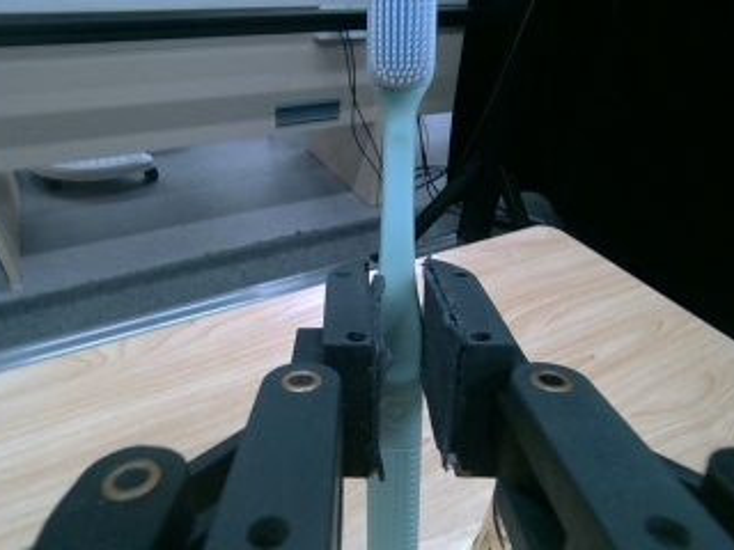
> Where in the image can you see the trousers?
No trousers in view, so I can't say.
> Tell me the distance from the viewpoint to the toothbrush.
about 0.10 m
